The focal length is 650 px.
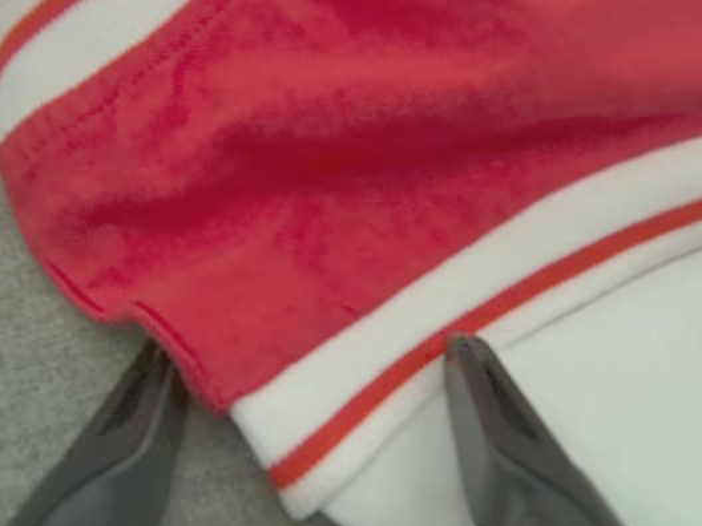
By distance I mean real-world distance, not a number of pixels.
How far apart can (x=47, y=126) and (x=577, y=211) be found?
0.290ft

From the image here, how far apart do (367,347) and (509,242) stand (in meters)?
0.031

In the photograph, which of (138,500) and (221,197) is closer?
(138,500)

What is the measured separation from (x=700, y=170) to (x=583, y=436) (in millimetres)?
53

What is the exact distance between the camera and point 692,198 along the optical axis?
0.120 m

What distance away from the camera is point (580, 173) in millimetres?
117

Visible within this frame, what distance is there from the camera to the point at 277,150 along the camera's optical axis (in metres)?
0.103

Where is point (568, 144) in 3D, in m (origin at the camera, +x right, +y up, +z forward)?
(0.037, 0.020, 0.117)

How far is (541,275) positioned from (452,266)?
0.051 ft

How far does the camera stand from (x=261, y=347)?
0.312 feet

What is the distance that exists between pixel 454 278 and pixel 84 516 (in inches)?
2.63

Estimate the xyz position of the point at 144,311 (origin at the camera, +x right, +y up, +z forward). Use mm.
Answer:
(-30, -7, 92)

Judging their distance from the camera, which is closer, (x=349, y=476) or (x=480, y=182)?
(x=349, y=476)

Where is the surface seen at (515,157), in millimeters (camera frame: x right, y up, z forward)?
(28, 18, 116)

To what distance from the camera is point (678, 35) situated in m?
0.124

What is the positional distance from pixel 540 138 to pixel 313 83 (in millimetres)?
41

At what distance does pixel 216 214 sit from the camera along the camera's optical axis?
104mm

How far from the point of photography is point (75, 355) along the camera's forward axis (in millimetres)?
93

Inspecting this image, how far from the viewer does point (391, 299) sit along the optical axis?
104 millimetres

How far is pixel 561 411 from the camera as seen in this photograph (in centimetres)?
10.5
